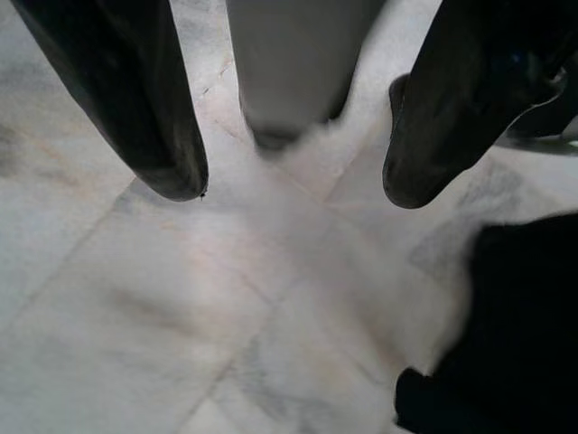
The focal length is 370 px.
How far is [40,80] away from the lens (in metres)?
0.570

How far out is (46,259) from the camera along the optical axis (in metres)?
0.589

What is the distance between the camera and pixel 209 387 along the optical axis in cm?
59.4

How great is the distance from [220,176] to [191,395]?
361mm

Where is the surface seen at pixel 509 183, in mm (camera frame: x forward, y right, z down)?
(606, 362, -51)

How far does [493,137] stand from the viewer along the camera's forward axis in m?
0.066

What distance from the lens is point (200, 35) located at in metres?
0.565

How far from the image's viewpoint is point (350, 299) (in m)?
0.599

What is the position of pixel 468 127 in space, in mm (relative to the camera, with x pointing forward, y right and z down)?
(65, 31, -15)

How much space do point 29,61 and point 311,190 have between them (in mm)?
488

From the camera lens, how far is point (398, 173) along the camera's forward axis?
3.62 inches

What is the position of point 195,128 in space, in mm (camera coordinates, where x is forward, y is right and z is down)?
(93, -25, -22)

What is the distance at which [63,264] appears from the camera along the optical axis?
0.586 m

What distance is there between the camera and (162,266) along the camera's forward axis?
0.586 meters

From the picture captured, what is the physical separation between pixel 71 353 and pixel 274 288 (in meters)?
0.348

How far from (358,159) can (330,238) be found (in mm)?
134

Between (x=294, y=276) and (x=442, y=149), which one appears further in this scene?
(x=294, y=276)

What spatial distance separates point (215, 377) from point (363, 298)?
0.901ft

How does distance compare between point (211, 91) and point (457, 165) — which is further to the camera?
point (211, 91)

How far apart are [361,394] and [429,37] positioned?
25.18 inches

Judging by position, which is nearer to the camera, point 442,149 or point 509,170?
point 442,149
